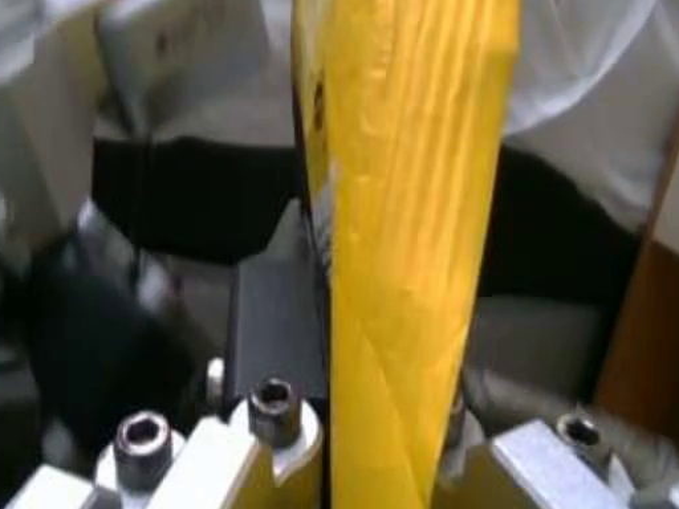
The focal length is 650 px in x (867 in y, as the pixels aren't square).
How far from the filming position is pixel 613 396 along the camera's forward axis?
3.089 feet

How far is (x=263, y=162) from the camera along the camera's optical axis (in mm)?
647

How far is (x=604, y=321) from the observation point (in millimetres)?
933

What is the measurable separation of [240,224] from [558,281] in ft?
1.441

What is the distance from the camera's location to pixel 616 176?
85.1 centimetres

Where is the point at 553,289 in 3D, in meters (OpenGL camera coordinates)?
(0.273, -0.034, -0.879)

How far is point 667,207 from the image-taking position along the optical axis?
897 millimetres

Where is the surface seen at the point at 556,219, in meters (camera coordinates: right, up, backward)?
(0.265, 0.033, -0.844)

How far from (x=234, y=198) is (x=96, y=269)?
510 mm

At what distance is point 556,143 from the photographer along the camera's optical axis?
0.794 meters

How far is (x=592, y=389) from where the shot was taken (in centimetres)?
95.0

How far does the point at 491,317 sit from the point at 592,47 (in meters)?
0.264

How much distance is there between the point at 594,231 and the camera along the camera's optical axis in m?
0.876

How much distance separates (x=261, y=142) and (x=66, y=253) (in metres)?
0.481

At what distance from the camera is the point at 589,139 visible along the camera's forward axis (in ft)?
2.687

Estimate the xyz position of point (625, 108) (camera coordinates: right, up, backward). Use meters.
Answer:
(0.344, 0.135, -0.833)
